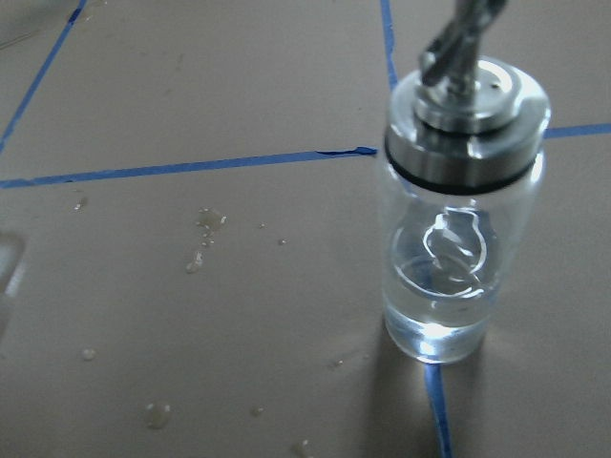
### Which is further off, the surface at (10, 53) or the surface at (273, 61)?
The surface at (10, 53), by depth.

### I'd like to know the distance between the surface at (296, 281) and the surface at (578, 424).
That's roughly 7.1 inches.

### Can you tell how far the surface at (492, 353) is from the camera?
Looks like 10.1 inches.

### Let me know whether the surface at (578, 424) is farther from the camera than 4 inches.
Yes

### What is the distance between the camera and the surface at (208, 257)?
It's about 12.9 inches away.

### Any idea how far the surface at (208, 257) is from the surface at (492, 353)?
It comes to 7.9 inches.

